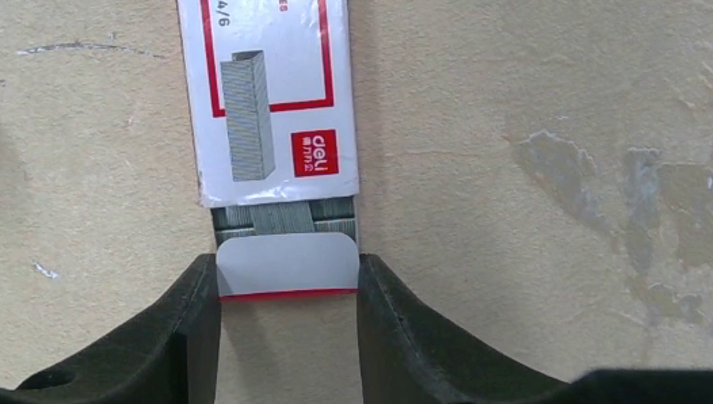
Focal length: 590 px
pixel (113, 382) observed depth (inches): 2.6
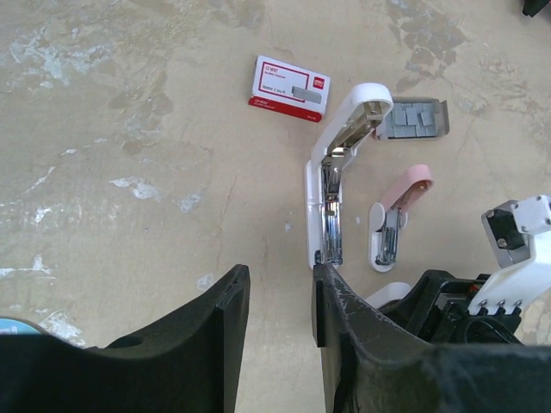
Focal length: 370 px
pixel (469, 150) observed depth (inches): 15.5
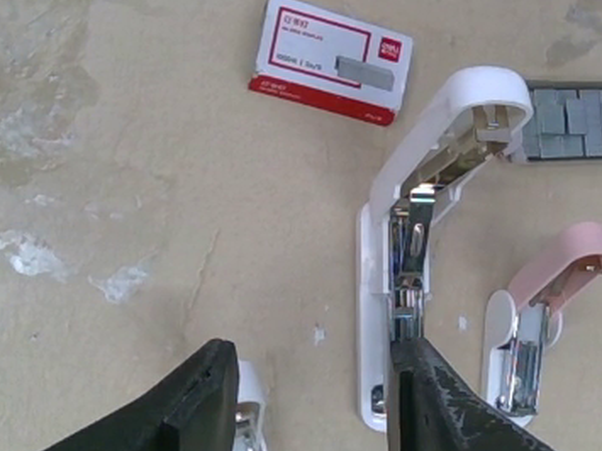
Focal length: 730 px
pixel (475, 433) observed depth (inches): 3.6
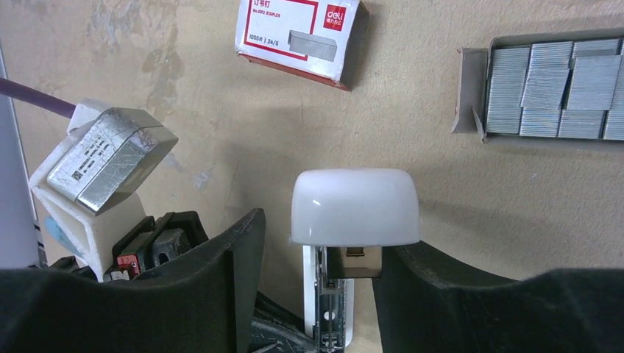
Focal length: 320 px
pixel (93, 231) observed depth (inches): 5.2
